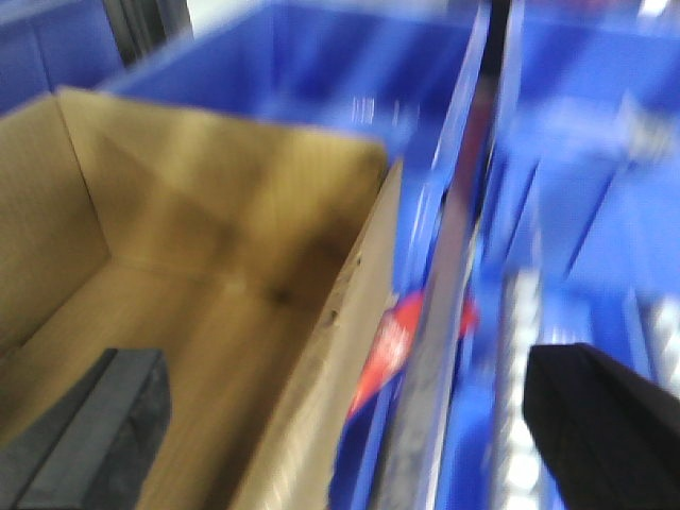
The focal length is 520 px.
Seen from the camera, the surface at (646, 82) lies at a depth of 79.5cm.
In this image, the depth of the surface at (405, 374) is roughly 43.5cm.
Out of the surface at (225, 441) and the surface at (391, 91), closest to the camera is the surface at (225, 441).
